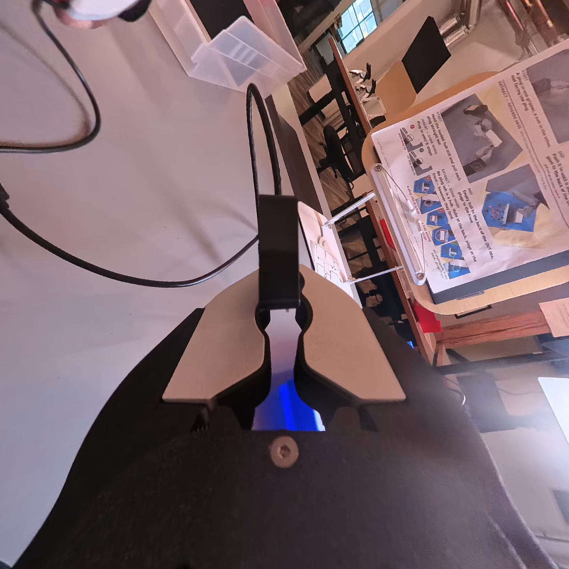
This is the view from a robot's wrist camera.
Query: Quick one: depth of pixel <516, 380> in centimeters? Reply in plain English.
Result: Depth: 212.9 cm.
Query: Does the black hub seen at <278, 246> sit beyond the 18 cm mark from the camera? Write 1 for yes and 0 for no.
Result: 0
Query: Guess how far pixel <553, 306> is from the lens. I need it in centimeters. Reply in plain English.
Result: Depth: 189.8 cm.
